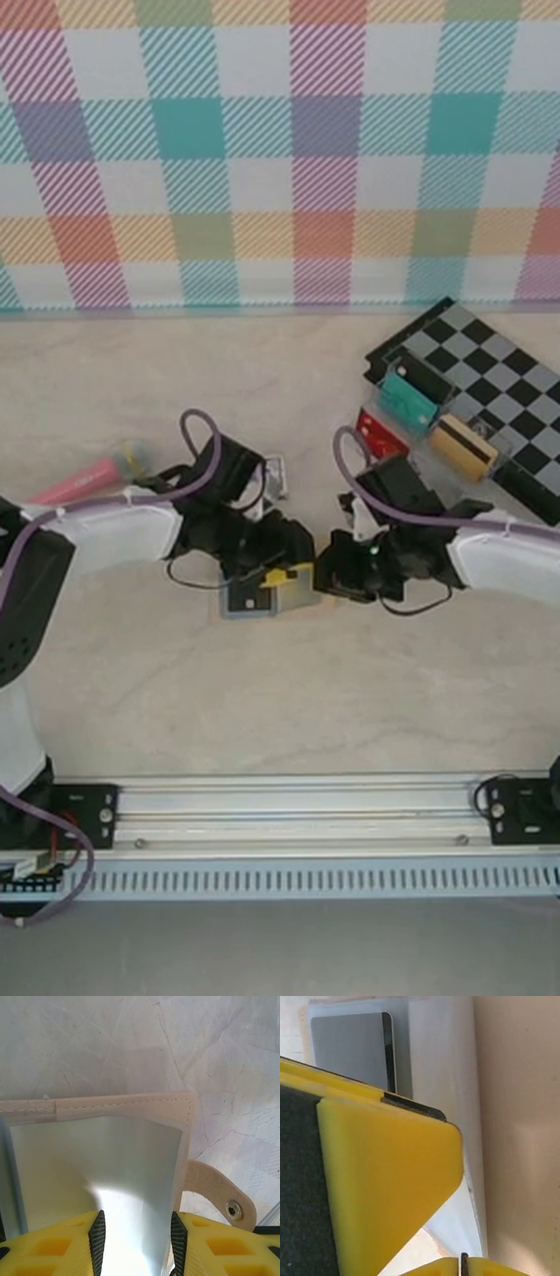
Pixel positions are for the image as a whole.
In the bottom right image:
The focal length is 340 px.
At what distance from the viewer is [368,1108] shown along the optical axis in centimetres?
6.2

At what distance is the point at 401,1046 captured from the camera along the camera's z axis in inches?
5.12

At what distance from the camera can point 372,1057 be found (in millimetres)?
144

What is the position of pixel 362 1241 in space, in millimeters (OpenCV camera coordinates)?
(-10, 19, 63)

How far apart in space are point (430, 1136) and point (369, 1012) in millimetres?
84

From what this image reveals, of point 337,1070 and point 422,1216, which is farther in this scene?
point 337,1070

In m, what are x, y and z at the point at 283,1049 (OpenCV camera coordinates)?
(-0.082, -0.053, 0.218)

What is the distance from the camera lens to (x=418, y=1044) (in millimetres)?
123

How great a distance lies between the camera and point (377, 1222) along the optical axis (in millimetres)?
65

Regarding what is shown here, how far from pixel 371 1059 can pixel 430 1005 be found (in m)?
0.038

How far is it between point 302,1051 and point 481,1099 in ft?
0.408

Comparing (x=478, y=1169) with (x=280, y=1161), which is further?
(x=478, y=1169)

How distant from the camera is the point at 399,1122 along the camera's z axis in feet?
0.220

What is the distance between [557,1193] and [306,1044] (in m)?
0.157

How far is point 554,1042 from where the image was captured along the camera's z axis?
98 mm

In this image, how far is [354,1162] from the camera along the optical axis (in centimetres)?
6.0

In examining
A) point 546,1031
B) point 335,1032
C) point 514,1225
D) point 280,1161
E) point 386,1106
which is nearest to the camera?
point 280,1161
